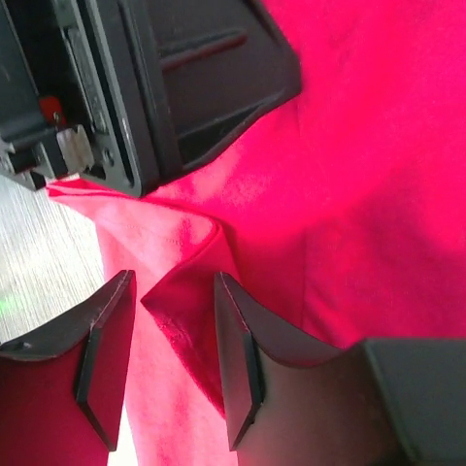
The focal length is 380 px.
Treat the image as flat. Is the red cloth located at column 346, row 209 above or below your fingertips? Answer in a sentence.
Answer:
In the image, the red cloth located at column 346, row 209 is above the fingertips.
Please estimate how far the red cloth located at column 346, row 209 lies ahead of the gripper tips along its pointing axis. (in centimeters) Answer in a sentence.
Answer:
The red cloth located at column 346, row 209 lies ahead of the gripper tips, along the gripper axis, by 0.6cm.
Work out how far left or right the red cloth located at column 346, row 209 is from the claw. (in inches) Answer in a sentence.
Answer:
Compared with the fingertips, the red cloth located at column 346, row 209 sits off to the side by 2.3in right.
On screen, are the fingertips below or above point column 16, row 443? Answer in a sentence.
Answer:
In the picture, the fingertips are above point column 16, row 443.
